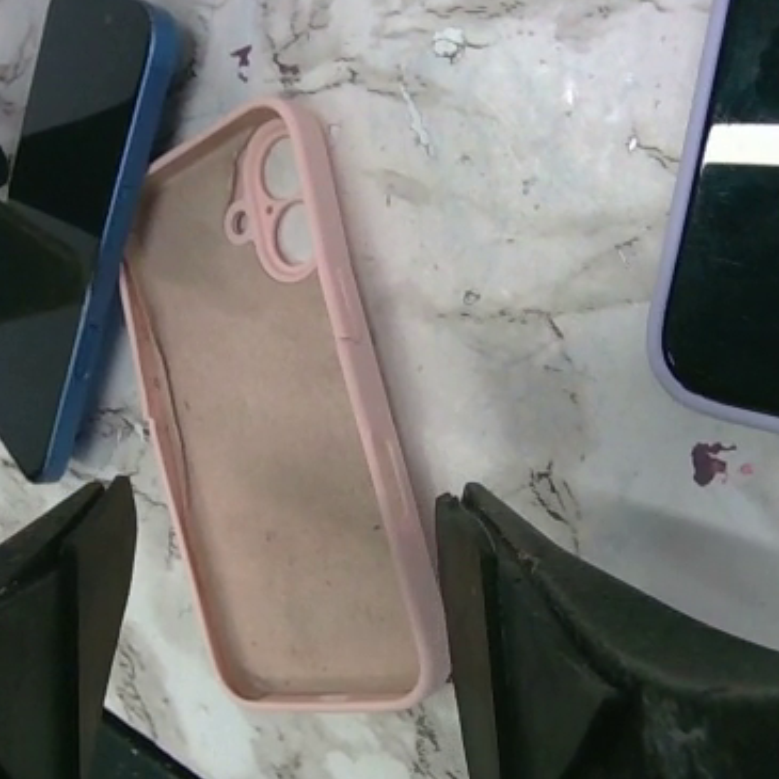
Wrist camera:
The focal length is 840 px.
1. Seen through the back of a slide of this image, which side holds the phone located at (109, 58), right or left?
right
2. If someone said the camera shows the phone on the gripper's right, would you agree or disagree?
disagree
